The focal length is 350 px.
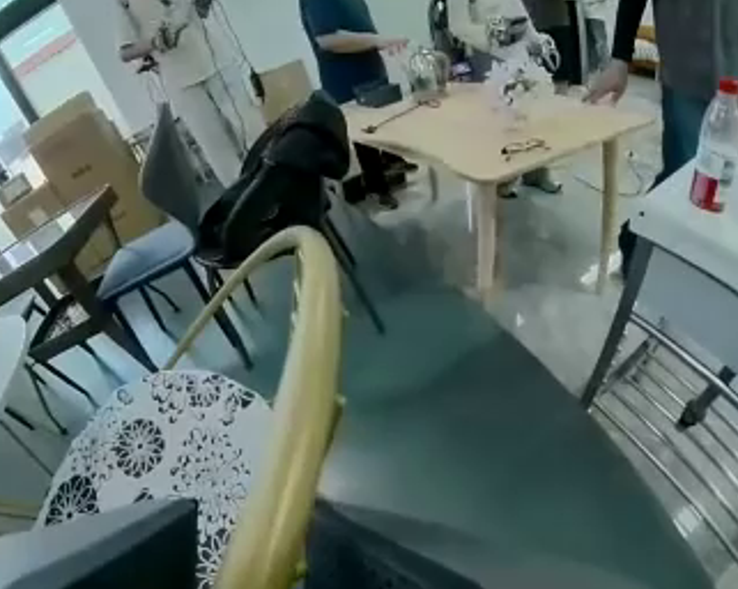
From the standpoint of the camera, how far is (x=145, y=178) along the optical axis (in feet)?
2.47

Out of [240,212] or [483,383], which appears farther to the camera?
[483,383]

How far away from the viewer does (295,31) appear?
344.8 cm

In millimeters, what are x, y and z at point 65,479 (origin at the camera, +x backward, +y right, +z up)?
(-287, -371, -234)

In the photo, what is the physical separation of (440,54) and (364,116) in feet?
1.46

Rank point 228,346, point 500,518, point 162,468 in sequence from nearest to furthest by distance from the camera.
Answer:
point 162,468 → point 500,518 → point 228,346

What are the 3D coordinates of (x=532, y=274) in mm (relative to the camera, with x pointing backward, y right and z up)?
(-1663, 764, 99)

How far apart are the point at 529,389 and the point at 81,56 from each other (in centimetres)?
487.4

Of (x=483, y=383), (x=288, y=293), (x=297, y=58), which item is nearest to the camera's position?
(x=483, y=383)

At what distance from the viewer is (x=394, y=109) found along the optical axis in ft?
4.97

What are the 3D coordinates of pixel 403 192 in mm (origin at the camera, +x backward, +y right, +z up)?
(-2538, 260, 725)

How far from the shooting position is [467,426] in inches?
33.24

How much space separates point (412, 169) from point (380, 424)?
2265 millimetres

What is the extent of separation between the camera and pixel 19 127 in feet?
8.38

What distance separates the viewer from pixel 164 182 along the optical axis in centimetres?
79.5

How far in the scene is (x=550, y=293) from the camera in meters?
1.55

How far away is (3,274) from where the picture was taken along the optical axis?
0.62m

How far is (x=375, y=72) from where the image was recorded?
1.83 meters

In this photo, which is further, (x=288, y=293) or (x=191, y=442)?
(x=288, y=293)

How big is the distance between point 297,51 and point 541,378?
13.600 ft

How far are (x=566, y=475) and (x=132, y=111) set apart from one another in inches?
173.92

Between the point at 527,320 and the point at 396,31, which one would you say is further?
the point at 396,31

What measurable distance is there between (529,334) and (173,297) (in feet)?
5.40
